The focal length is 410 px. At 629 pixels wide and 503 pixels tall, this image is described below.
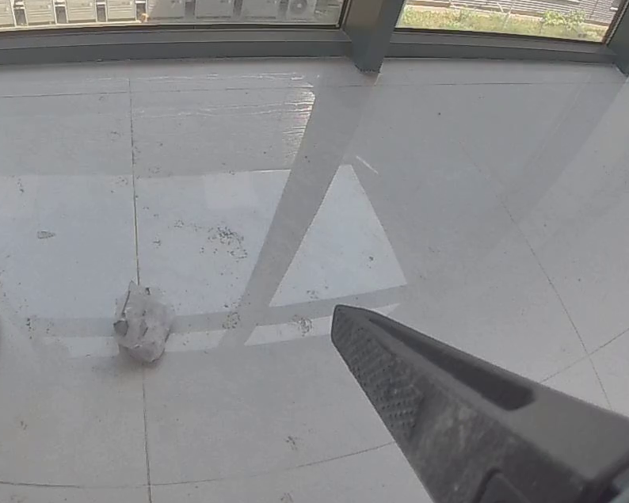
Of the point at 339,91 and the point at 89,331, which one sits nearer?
the point at 89,331

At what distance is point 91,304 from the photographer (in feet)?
1.87

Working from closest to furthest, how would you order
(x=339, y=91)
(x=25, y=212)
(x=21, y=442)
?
1. (x=21, y=442)
2. (x=25, y=212)
3. (x=339, y=91)

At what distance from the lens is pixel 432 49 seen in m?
1.21

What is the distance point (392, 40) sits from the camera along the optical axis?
3.675 ft

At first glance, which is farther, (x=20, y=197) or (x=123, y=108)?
(x=123, y=108)

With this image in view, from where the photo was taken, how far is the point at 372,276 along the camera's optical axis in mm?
764

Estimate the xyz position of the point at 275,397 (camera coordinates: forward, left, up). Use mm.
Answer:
(607, 45, -206)

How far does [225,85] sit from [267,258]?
47.2 centimetres

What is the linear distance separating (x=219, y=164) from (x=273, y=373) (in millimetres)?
404

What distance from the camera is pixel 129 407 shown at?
1.734 ft

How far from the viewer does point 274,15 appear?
3.340 feet

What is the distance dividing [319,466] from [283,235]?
37.1cm

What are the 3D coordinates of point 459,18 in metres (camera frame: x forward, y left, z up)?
(1.243, -0.519, 0.692)

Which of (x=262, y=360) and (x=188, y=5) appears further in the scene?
(x=188, y=5)

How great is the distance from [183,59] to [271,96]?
255mm

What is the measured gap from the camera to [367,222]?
2.703 ft

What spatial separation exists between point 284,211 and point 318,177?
0.395 ft

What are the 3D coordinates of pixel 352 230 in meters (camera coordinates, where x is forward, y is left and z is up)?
(0.804, -0.071, 0.038)

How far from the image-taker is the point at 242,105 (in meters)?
0.91

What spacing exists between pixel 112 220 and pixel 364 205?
481 millimetres

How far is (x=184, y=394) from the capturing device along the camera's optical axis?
22.25 inches

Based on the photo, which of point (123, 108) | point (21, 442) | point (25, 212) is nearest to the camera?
point (21, 442)
